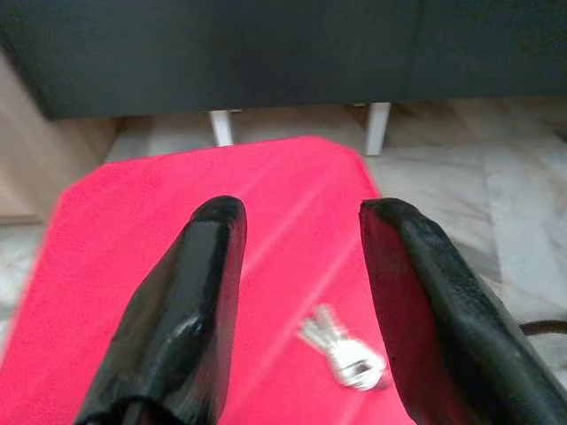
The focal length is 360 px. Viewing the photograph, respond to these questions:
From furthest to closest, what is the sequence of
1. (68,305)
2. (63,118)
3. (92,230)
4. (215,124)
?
(215,124)
(63,118)
(92,230)
(68,305)

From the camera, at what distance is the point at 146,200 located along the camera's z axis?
26.8 centimetres

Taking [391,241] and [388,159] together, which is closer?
[391,241]

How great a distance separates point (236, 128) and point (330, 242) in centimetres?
91.0

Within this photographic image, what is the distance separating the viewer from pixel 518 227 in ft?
2.665

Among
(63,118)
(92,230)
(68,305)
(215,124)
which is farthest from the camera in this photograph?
(215,124)

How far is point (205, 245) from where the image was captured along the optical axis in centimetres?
6.6

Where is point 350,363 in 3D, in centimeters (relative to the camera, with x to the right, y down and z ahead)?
(3.4, 7.7, 17.8)

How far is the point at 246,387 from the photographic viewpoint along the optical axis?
0.572 ft

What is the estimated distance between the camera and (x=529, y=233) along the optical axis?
2.627ft

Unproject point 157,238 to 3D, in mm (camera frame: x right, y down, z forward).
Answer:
(-86, 19, 242)

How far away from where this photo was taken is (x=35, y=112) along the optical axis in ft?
2.496

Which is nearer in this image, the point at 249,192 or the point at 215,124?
the point at 249,192

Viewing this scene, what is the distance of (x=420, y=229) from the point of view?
2.74 inches

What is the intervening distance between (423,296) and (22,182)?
856 millimetres

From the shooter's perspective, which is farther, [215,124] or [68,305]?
[215,124]

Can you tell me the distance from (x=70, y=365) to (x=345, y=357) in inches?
5.65

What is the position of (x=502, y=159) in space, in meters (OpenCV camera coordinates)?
(0.597, -0.137, 0.963)

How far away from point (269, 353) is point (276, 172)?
143 mm

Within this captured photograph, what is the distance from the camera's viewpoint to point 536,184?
0.896m

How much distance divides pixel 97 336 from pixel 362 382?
0.144 metres

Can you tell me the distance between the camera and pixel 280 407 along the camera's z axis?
168 mm

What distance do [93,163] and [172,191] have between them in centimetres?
81.5
